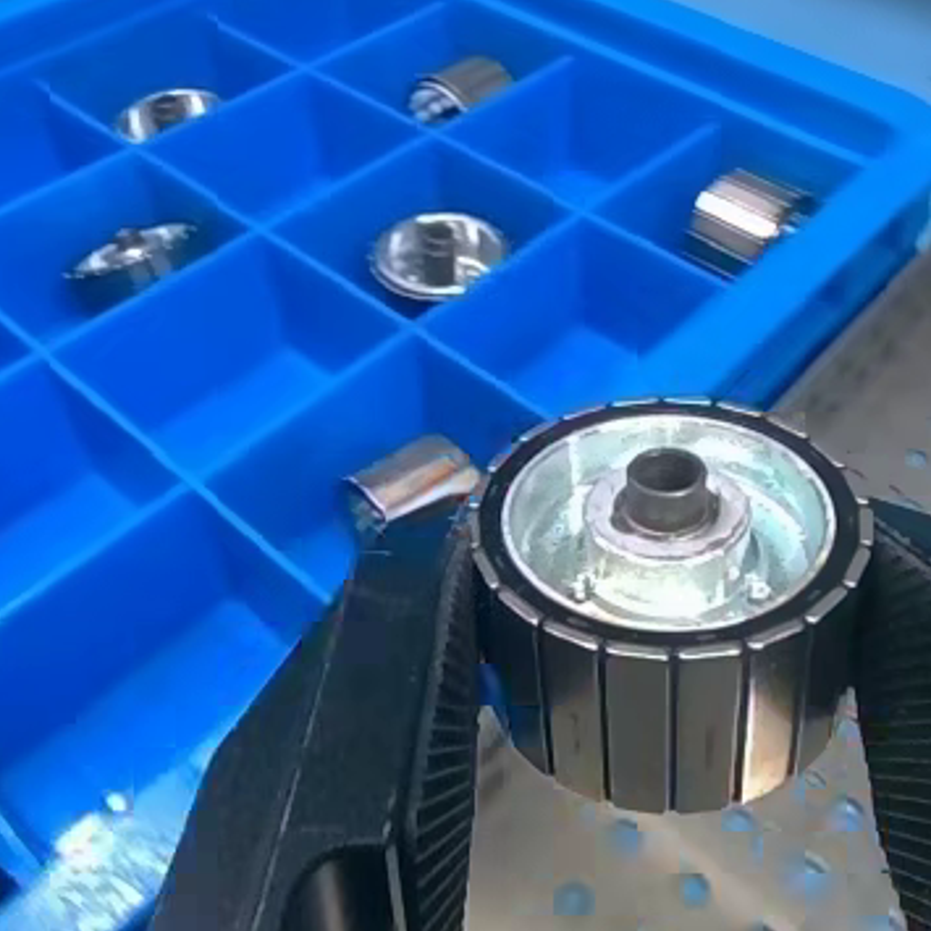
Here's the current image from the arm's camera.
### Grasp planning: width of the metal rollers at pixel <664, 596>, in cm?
2.9 cm or so.

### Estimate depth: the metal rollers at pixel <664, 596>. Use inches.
3.3 in, roughly.

